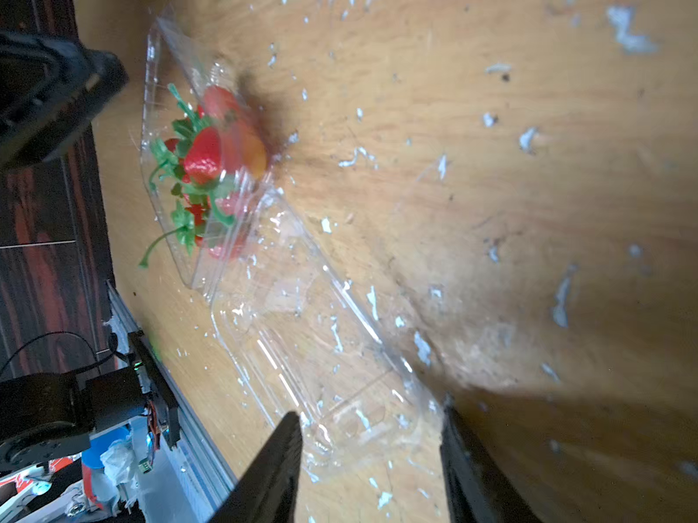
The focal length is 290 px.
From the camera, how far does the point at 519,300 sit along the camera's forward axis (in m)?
0.076

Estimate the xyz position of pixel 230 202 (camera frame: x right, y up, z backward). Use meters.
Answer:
(-0.059, 0.028, -0.149)

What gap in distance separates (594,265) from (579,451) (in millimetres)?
44

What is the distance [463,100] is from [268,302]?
0.135 meters

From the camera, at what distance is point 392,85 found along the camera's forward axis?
9.3 cm

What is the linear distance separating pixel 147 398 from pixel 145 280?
0.146 m

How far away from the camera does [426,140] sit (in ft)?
0.287

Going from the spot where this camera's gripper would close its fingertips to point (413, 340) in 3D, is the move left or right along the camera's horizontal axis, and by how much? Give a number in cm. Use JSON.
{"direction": "right", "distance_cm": 1.9}

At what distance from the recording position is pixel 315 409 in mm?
152

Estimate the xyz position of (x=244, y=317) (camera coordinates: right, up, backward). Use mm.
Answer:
(-69, -35, -197)

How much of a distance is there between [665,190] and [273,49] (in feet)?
0.471

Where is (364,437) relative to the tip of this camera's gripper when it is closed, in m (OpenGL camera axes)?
(0.003, -0.022, -0.033)

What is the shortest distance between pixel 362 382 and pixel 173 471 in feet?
1.385

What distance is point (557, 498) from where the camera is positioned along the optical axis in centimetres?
7.7

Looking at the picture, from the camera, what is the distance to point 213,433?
0.285 metres

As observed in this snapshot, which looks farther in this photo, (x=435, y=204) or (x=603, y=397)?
(x=435, y=204)

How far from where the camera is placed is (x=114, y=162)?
405 mm

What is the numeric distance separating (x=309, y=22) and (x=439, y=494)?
0.562 feet

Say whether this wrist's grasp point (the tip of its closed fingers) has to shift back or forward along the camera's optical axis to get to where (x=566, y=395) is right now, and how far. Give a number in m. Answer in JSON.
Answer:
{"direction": "back", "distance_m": 0.024}

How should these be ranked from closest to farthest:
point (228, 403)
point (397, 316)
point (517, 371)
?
1. point (517, 371)
2. point (397, 316)
3. point (228, 403)

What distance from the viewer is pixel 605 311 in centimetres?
6.4

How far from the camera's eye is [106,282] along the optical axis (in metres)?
0.612

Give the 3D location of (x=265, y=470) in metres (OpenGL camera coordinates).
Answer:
(-0.021, -0.049, -0.074)

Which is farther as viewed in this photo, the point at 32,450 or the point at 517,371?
the point at 32,450

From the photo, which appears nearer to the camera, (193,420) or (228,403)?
(228,403)

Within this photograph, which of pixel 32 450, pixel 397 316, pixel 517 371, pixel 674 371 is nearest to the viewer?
pixel 674 371

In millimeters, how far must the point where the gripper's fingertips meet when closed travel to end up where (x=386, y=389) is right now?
23
